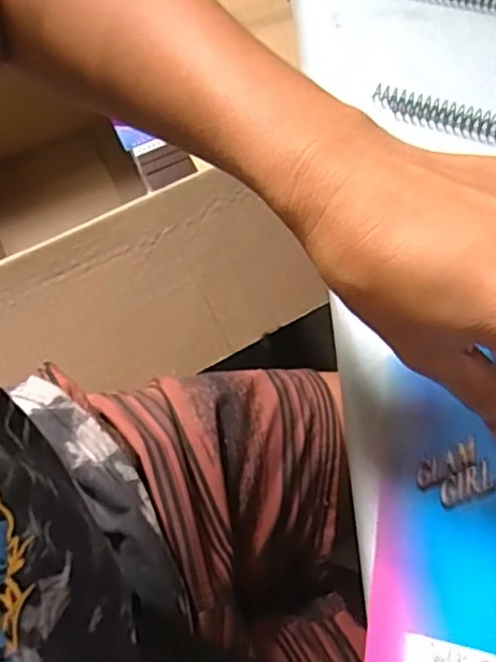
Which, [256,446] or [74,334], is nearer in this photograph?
[256,446]

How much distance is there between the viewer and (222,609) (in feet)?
1.39

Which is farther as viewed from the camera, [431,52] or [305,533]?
[305,533]

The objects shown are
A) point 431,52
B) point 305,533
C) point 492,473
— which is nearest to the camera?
point 492,473

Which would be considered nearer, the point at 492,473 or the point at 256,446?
the point at 492,473

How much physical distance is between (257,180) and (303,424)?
1.167 feet

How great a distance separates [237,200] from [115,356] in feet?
0.59

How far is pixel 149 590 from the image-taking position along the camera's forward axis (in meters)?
0.41

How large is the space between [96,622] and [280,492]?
21.0 cm

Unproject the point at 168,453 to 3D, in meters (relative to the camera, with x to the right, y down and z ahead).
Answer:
(-0.055, 0.087, 0.470)

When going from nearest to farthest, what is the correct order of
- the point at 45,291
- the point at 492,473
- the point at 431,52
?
the point at 492,473 < the point at 431,52 < the point at 45,291

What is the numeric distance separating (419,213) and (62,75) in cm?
16.7

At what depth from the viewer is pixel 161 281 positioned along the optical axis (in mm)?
583

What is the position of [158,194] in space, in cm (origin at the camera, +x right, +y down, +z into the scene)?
(-7.8, -12.4, 56.4)

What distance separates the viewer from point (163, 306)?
0.59 meters

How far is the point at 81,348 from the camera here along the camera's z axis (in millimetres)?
582

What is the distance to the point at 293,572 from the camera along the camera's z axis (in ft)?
1.64

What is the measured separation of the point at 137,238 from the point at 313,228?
1.287 feet

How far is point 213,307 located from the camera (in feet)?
1.94

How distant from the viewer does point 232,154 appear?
0.21 meters

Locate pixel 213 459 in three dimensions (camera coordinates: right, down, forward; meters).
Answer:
(-0.023, 0.094, 0.478)

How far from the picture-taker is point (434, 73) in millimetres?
457

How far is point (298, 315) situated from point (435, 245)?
1.475ft
